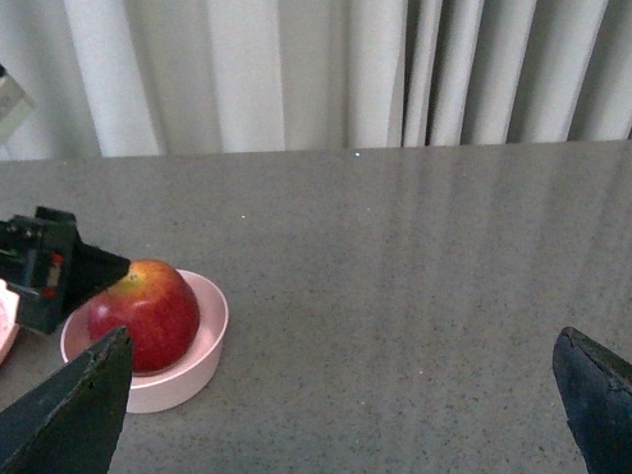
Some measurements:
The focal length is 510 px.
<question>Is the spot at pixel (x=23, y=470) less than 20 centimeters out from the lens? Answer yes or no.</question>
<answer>yes</answer>
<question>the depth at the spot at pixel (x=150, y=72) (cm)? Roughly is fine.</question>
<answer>~67 centimeters</answer>
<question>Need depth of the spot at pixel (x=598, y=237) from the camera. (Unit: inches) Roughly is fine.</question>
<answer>~22 inches</answer>
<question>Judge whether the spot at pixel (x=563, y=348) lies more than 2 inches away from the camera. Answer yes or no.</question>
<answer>yes</answer>
